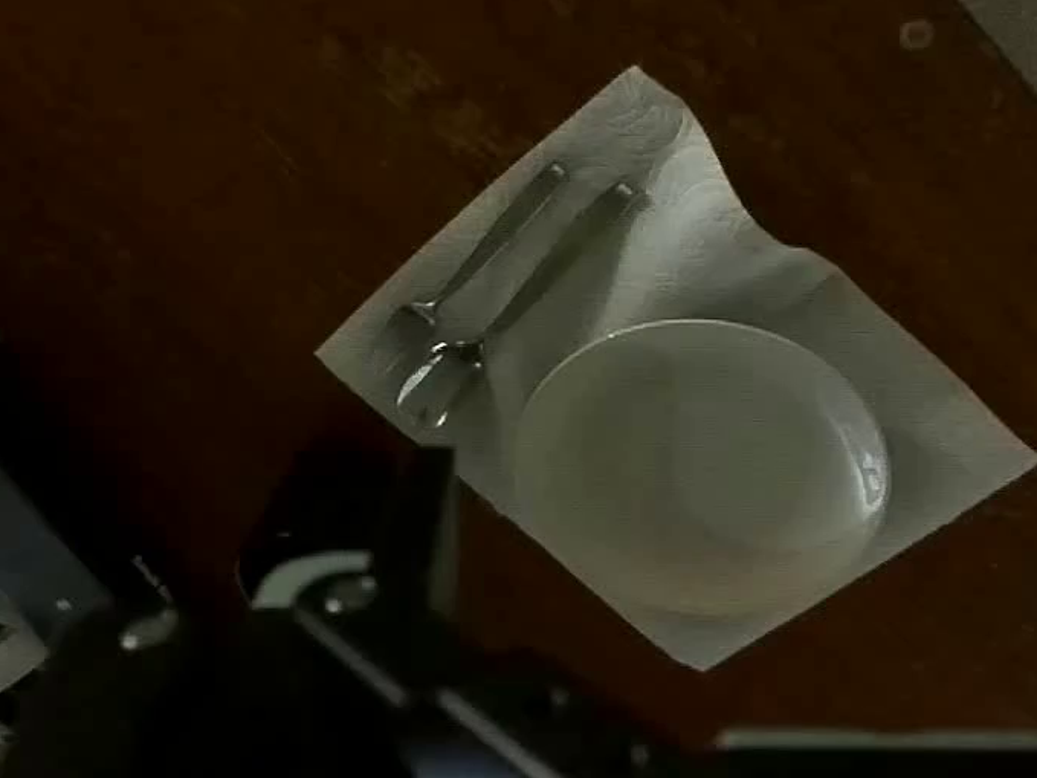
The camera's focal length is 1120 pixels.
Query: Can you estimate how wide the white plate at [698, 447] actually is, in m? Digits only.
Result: 0.216
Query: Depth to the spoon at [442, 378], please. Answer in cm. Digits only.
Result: 66.6
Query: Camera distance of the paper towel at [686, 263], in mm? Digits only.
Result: 589
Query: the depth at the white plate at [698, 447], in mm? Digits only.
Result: 666
